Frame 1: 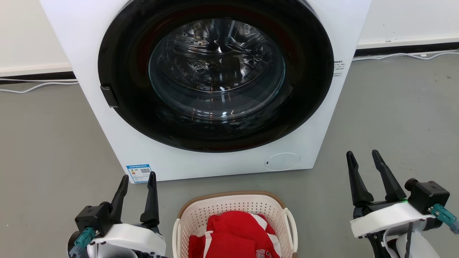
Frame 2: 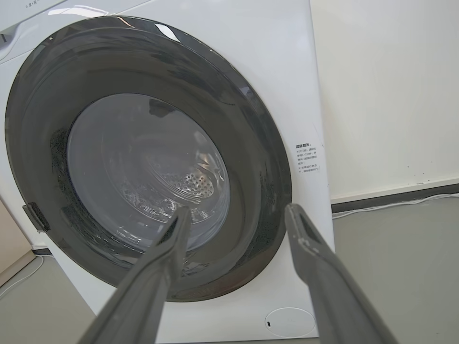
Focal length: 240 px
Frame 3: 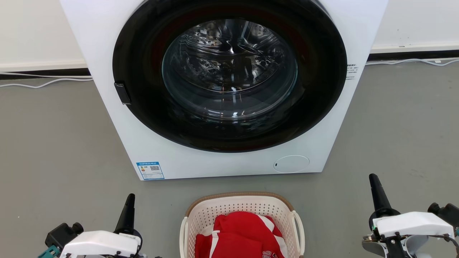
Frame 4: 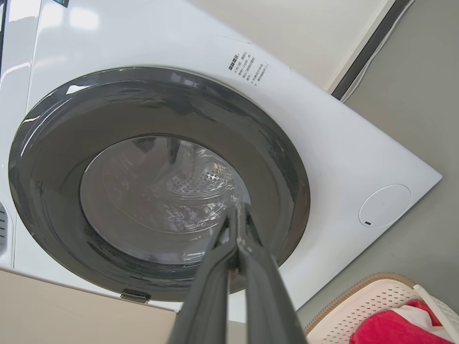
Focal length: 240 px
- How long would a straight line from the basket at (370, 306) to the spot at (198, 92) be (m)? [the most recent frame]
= 0.412
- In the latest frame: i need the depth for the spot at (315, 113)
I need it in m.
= 0.320
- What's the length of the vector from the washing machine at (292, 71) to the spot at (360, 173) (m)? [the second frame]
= 0.560
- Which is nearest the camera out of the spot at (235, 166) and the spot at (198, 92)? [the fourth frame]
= spot at (198, 92)
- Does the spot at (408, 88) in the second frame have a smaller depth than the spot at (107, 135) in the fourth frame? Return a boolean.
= false
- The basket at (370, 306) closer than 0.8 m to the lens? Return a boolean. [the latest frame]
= true
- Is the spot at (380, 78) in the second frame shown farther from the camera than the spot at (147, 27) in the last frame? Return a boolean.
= true
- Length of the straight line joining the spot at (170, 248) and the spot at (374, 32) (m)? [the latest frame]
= 0.737
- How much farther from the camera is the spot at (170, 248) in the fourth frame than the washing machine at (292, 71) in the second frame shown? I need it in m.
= 0.207
